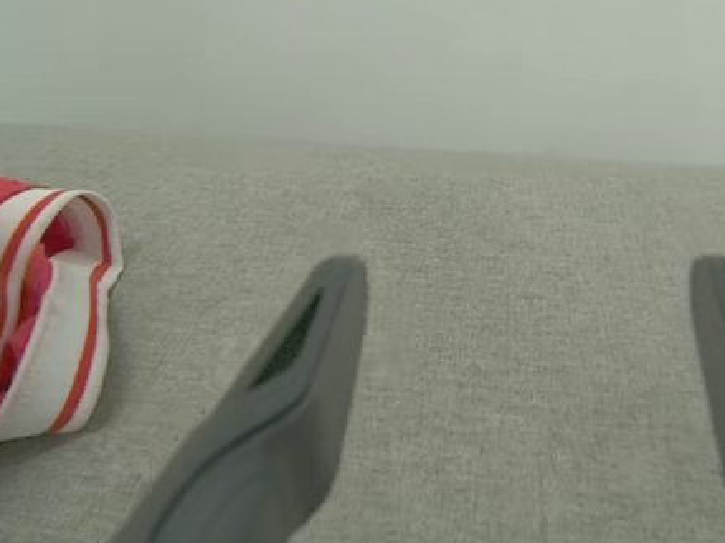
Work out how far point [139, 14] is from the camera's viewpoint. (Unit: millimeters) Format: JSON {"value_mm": 590}
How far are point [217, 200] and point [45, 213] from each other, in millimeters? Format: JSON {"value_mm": 109}
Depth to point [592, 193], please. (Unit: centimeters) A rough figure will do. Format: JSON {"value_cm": 35}
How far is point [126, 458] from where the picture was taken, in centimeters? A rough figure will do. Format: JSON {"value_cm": 23}
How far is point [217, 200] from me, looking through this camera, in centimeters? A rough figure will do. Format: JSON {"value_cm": 35}
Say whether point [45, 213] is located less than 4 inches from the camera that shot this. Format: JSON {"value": false}
